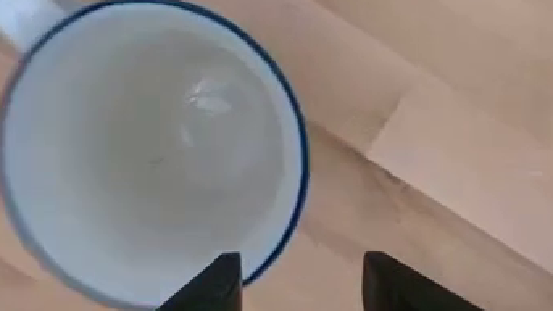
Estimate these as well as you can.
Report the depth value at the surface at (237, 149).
24 cm
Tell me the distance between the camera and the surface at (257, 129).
24 cm
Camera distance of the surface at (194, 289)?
8 cm
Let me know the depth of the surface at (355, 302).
26 cm
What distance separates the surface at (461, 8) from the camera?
24 cm
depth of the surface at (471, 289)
26 cm
